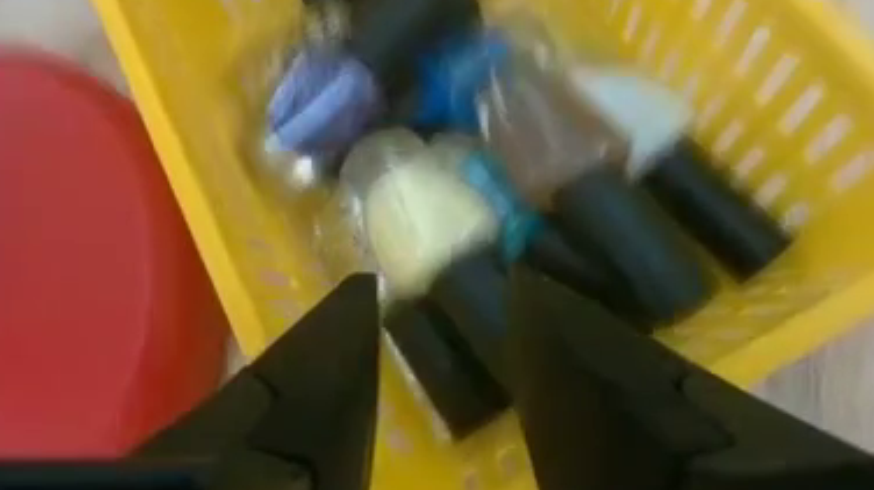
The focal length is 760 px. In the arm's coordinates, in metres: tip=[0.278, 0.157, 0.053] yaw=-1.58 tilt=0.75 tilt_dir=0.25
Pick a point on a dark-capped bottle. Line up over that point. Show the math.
Dark-capped bottle: pixel (452, 351)
Spot straight below the gripper: (480, 336)
Offset right in the image ≈ -0.006 m
Offset up in the image ≈ -0.002 m
Image right, in the arm's axes = (cos(yaw), sin(yaw)) = (cos(-1.58), sin(-1.58)) = (-0.009, -1.000)
Image up, in the arm's axes = (-sin(yaw), cos(yaw)) = (1.000, -0.009)
Move = offset right · image right + offset up · image up = -0.006 · (-0.009, -1.000) + (-0.002) · (1.000, -0.009) = (-0.002, 0.006) m
Target = tip + move = (0.278, 0.157) + (-0.002, 0.006) = (0.276, 0.163) m
Length of the move = √((-0.002)² + 0.006²) = 0.006 m
Already lined up (within 0.02 m)? 0.006 < 0.02, so yes
